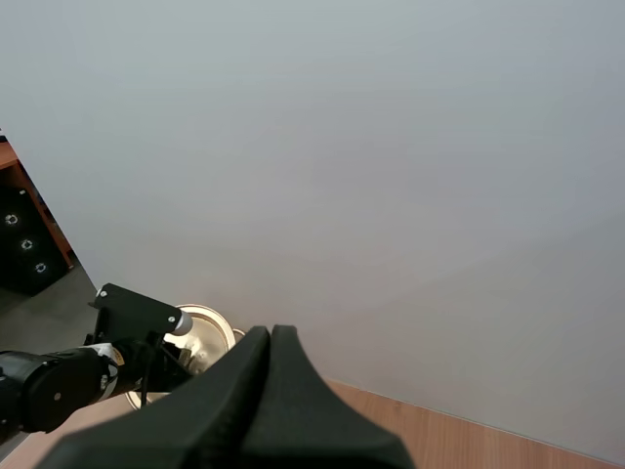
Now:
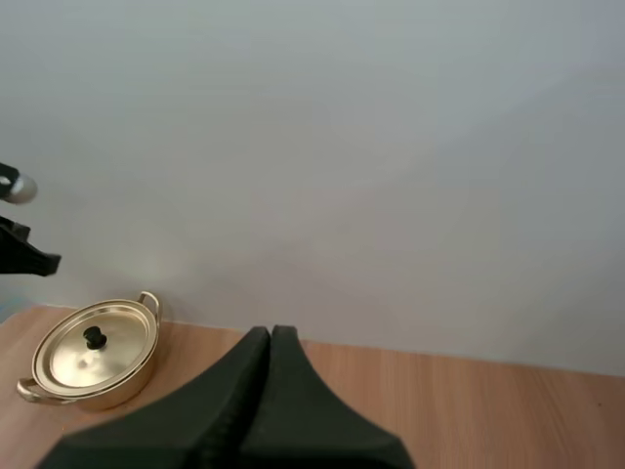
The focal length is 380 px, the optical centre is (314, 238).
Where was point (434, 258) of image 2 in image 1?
[557, 341]
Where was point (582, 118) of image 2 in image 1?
out of view
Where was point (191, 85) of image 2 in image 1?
[317, 151]
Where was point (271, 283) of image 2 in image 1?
[371, 340]
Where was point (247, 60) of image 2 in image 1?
[374, 131]
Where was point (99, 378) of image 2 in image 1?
hidden
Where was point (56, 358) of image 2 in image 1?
hidden
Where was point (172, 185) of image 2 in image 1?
[287, 238]
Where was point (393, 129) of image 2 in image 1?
[522, 204]
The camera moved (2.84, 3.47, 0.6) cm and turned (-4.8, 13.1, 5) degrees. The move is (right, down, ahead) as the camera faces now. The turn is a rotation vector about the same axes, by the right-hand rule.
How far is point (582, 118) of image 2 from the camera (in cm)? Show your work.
Same point in image 1: out of view, so can't triangulate
Depth by eye ~ 35.8 cm
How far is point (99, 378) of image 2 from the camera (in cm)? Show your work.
Same point in image 1: hidden, so can't triangulate
Depth by eye ~ 52.0 cm
